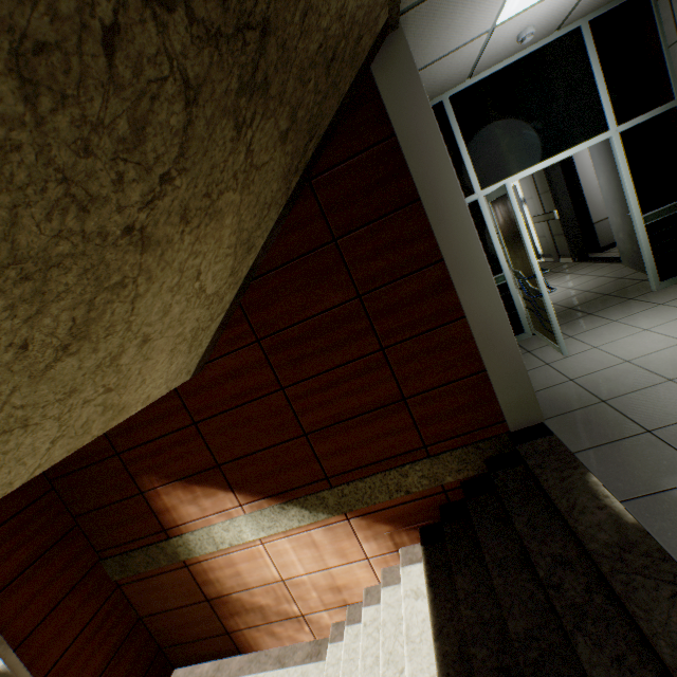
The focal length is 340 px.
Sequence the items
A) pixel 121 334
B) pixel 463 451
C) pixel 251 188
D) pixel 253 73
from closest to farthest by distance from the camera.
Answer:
pixel 253 73 < pixel 121 334 < pixel 251 188 < pixel 463 451

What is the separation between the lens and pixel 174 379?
264cm

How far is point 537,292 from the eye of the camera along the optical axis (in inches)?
149

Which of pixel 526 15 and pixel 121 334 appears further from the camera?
pixel 526 15

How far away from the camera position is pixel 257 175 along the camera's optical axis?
6.18 feet

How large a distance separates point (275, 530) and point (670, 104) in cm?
643

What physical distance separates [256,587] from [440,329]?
11.4 ft

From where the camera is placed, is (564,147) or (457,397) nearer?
(457,397)

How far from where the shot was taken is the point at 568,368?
3490 millimetres

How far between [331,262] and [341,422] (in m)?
1.46

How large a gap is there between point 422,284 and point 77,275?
89.4 inches

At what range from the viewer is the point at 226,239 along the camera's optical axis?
6.63 feet

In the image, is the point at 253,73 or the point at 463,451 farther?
the point at 463,451

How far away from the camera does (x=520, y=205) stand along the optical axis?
869cm

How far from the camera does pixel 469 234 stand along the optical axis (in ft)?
8.57

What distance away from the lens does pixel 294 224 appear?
9.16 ft

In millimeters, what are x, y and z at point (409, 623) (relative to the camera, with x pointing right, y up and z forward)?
(566, -2260, 2684)

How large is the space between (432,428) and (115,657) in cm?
431

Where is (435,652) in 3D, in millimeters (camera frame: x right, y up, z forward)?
(649, -2103, 2270)

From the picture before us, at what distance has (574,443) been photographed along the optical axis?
250 cm

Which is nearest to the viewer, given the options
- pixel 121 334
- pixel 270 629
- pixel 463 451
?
pixel 121 334

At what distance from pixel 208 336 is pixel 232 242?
99cm

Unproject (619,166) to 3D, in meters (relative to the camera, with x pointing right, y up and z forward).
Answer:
(3.37, 2.06, 4.07)
